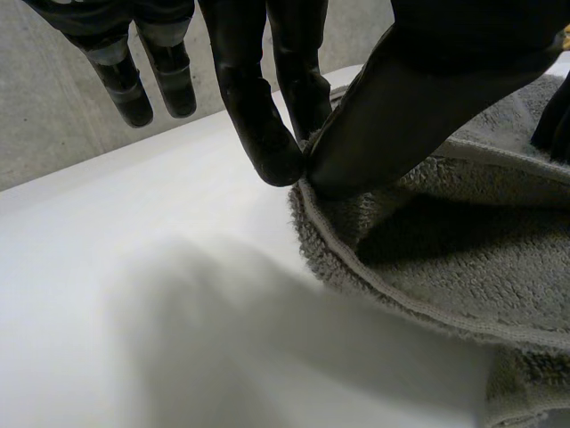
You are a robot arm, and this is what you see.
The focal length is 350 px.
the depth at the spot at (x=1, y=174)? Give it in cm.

Maybe 53.2cm.

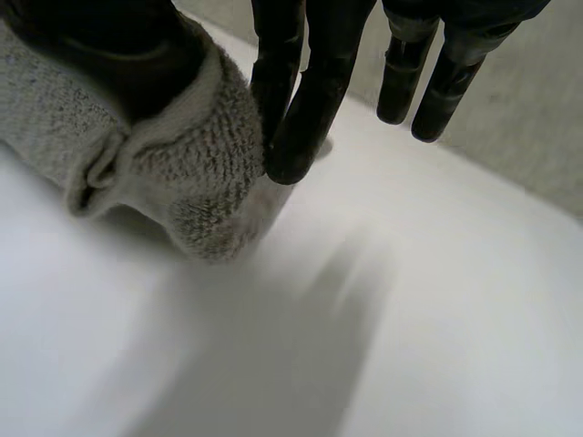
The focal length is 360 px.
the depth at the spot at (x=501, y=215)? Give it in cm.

Maybe 51.9cm.

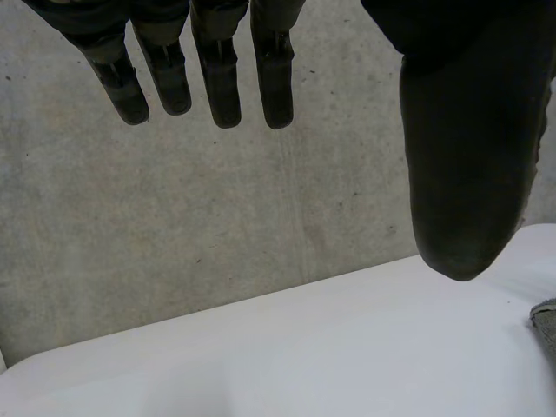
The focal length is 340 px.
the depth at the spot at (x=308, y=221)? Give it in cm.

Maybe 70.9cm.

